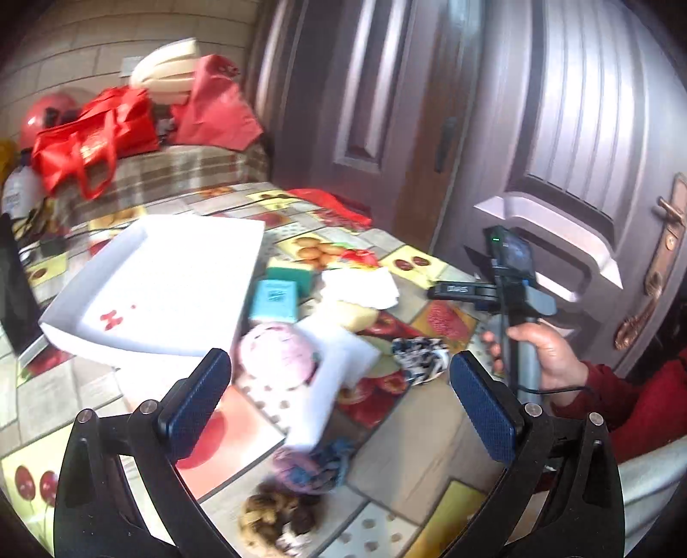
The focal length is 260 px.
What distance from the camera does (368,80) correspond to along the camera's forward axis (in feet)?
2.358

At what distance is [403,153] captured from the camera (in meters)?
0.728

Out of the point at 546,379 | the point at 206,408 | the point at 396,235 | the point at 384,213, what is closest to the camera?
the point at 206,408

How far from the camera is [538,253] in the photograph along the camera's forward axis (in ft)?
1.908

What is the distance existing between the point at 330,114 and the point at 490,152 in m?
0.601

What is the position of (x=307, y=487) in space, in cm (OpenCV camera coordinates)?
(-2.2, 13.9, 13.7)

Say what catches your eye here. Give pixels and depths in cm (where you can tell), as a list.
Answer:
- white foam block (344, 356): 21.7 cm
- pink round plush (277, 354): 21.8 cm
- black-and-white scrunchie (419, 354): 24.9 cm
- cream helmet (172, 73)
- white tray (163, 275): 32.4 cm
- purple-blue scrunchie (309, 466): 13.7 cm

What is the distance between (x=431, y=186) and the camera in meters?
0.599

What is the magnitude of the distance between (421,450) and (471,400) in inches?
6.16

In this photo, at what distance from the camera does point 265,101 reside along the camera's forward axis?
801 millimetres

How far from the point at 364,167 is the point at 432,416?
0.821 meters

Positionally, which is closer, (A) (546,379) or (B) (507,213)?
(A) (546,379)

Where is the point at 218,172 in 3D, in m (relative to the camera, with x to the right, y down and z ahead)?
(-0.385, -0.342, 0.724)

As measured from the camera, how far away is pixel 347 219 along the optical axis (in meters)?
0.625

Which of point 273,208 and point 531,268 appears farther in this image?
point 273,208

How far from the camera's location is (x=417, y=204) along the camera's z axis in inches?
25.17

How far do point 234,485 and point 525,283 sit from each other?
1.166 feet

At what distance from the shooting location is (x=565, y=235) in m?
0.510
